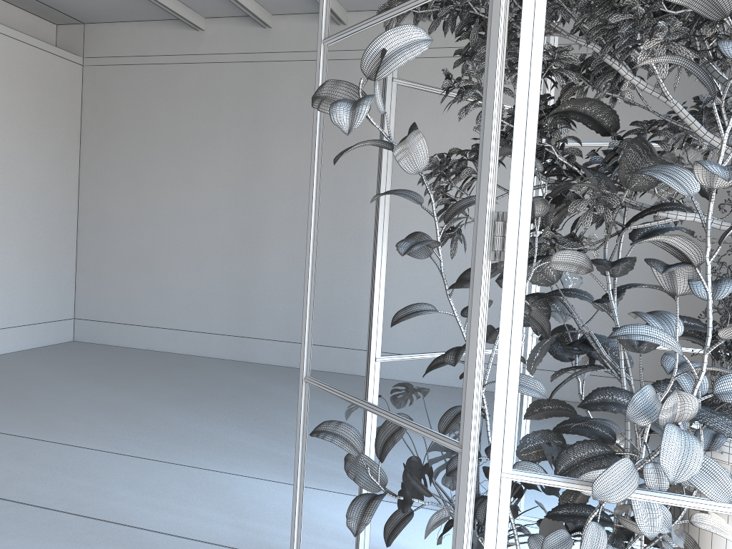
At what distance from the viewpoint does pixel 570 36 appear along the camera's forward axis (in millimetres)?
1959

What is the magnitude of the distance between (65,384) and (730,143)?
21.6 ft

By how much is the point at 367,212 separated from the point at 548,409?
5.08 m

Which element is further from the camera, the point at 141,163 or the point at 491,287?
the point at 141,163

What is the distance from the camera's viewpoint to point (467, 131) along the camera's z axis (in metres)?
7.18

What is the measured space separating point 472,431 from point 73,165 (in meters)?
8.47

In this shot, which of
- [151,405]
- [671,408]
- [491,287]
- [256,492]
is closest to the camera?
[671,408]

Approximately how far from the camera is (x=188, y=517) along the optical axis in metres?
3.61

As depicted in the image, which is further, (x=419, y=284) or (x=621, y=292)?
(x=419, y=284)

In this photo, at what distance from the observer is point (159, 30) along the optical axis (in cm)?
825

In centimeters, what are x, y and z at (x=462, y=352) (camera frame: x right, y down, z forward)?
(24, 19, 157)

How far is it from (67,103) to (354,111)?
8295mm

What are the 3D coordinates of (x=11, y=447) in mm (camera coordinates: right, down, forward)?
(-2549, 1240, 4553)

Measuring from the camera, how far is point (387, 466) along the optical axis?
4.61 metres

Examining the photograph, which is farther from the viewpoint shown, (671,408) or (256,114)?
(256,114)

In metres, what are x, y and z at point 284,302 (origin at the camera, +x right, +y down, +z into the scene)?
(-1.01, 0.34, 7.89)

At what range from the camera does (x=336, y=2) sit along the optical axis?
282 inches

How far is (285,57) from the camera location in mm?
7765

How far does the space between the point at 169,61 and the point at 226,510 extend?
6.37 m

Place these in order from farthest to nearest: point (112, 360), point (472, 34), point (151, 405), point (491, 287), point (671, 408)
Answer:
point (112, 360) > point (491, 287) > point (151, 405) > point (472, 34) > point (671, 408)

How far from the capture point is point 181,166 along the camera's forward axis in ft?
27.0

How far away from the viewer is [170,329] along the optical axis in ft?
27.4

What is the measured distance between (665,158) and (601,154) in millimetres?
5269
